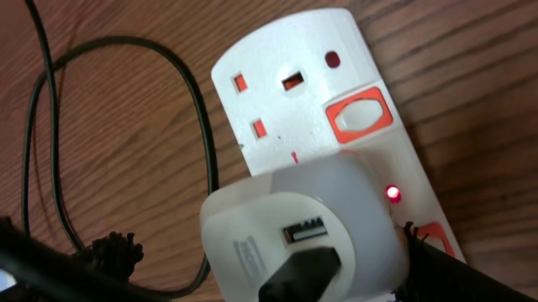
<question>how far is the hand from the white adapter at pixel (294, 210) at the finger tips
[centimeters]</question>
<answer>~2.5 cm</answer>
